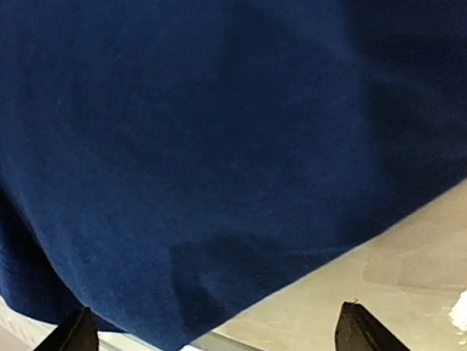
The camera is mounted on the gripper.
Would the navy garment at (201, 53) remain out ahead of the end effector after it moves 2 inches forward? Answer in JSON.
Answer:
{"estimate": false}
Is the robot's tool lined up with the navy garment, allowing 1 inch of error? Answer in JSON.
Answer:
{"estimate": false}
